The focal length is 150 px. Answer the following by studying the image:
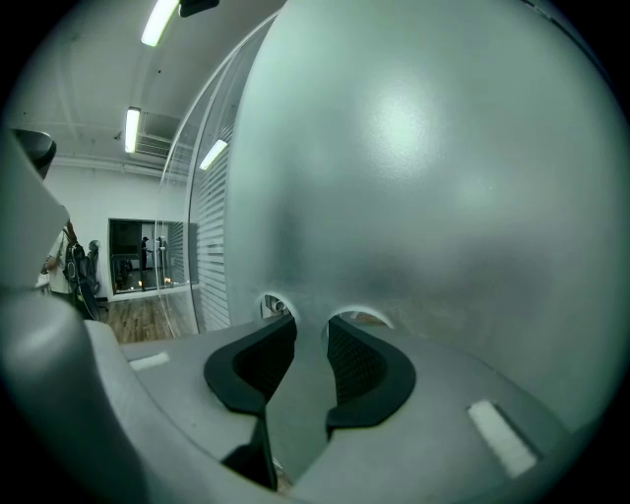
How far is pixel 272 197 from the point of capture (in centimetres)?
15.4
